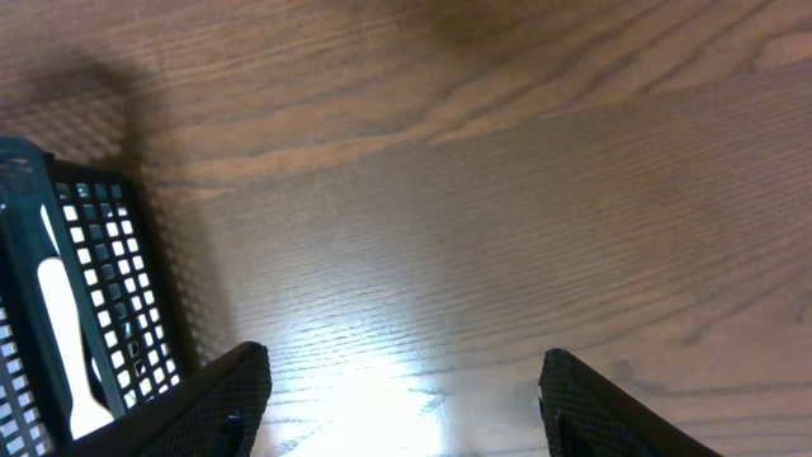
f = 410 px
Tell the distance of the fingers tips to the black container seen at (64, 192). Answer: 22.8 cm
